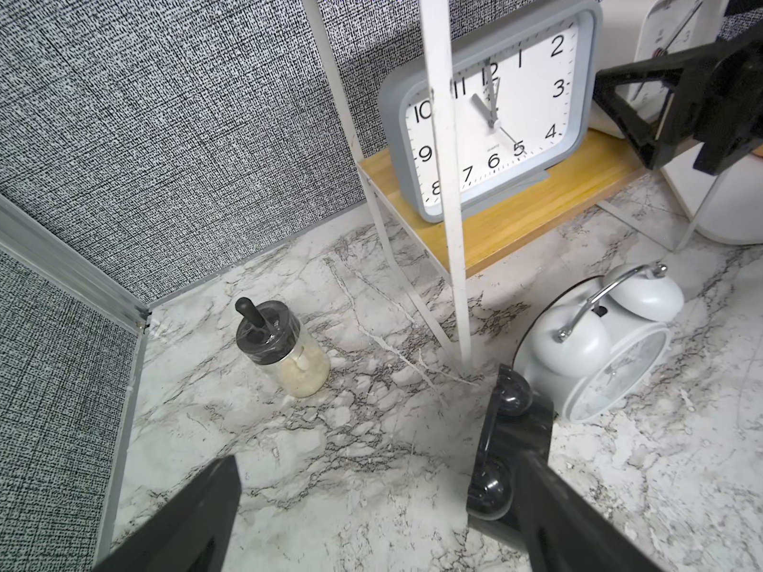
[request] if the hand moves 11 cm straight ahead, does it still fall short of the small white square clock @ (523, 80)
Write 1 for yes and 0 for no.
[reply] 1
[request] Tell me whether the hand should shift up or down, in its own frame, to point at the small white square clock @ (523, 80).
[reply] Move up.
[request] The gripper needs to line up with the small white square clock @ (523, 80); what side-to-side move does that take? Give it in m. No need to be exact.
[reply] Should be 0.10 m right.
